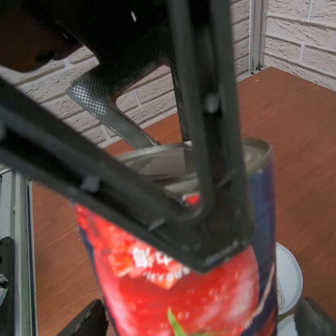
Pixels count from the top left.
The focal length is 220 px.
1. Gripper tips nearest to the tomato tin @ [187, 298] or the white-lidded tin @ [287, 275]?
The tomato tin.
